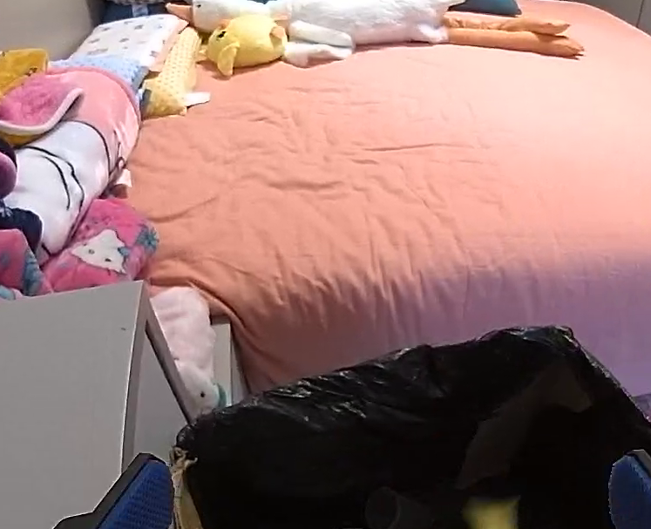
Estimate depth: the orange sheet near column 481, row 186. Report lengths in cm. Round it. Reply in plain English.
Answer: Approximately 90 cm.
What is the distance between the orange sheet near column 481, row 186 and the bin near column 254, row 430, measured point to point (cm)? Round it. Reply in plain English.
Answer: ~67 cm
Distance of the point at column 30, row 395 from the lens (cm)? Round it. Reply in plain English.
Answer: Roughly 27 cm from the viewpoint.
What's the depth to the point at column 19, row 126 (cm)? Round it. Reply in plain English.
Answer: Depth: 64 cm.
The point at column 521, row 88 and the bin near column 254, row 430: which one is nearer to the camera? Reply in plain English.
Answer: The bin near column 254, row 430 is nearer.
